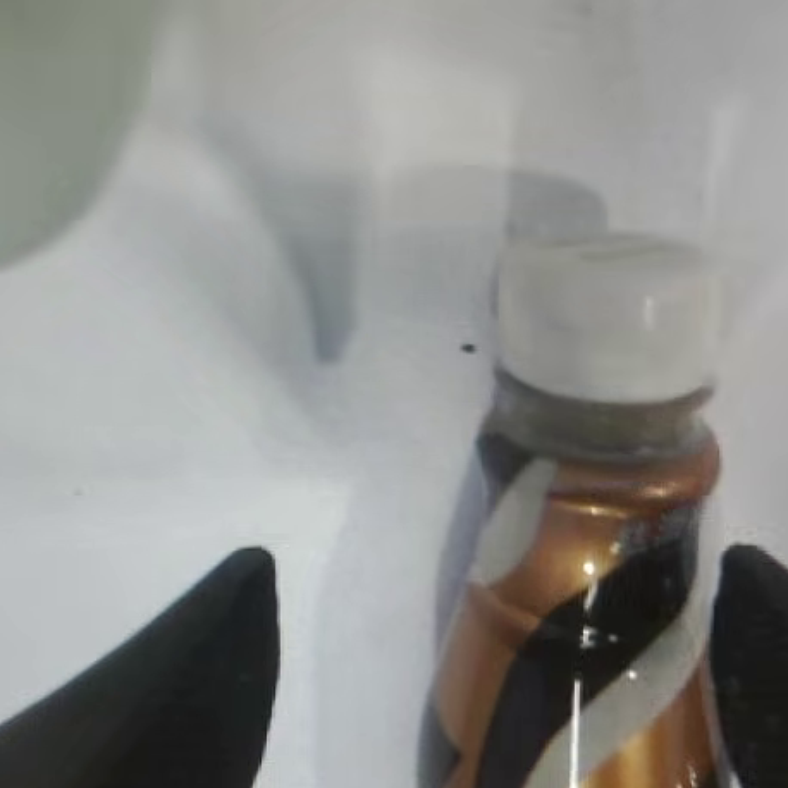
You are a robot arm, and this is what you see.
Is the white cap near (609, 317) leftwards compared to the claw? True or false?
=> false
